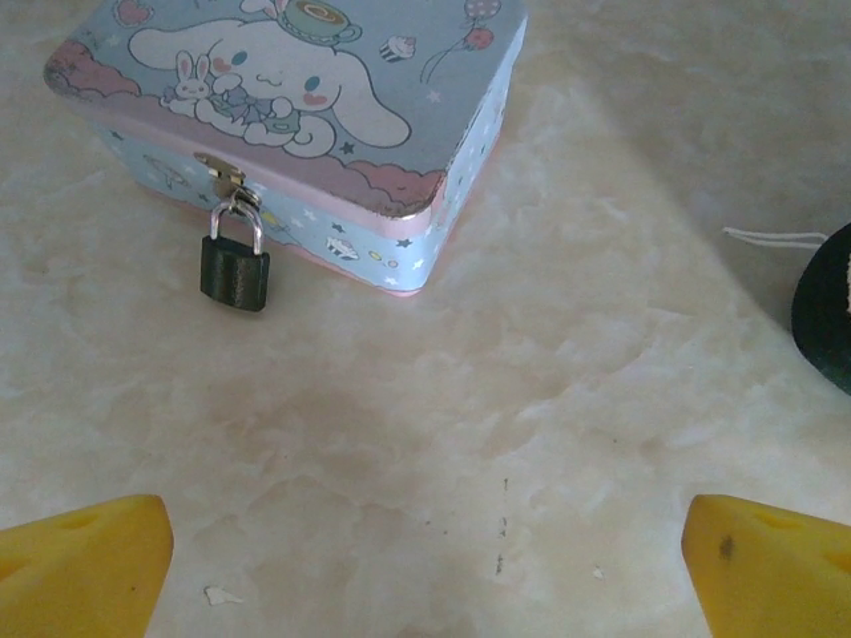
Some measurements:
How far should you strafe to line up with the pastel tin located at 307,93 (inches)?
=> left 1.9 inches
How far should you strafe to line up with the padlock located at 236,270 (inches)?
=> left 3.4 inches
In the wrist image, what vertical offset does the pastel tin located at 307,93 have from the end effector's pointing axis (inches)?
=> up 2.6 inches
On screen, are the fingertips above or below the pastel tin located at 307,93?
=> below
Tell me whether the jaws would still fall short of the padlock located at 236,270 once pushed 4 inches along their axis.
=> yes
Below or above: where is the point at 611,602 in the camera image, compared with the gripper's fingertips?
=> below
